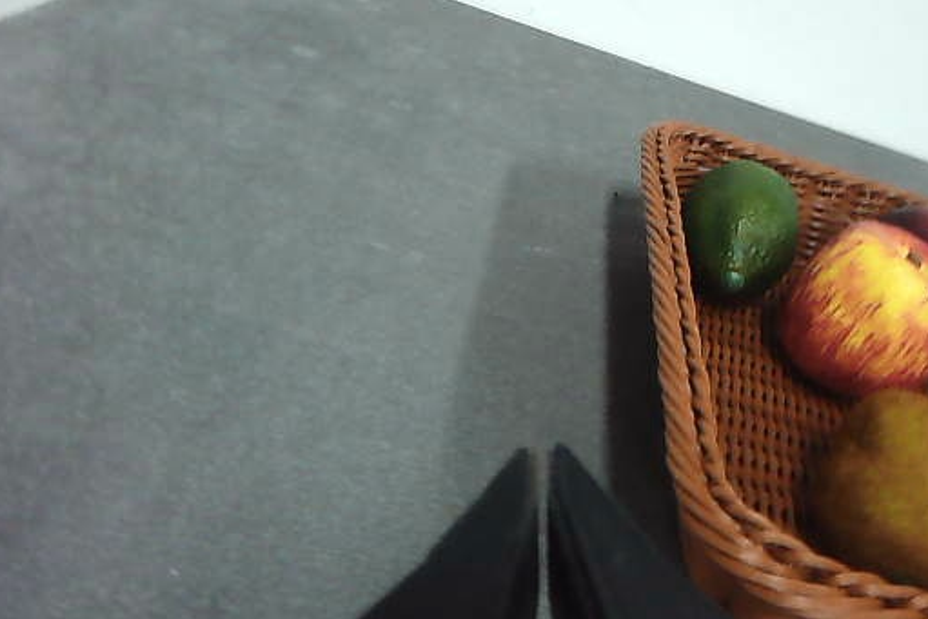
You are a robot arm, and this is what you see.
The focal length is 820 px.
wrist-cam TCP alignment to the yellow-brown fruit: 11 cm right, 8 cm down
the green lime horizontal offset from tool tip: 9 cm right
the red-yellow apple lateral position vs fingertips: 13 cm right
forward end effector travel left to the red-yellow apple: 20 cm
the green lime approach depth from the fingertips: 25 cm
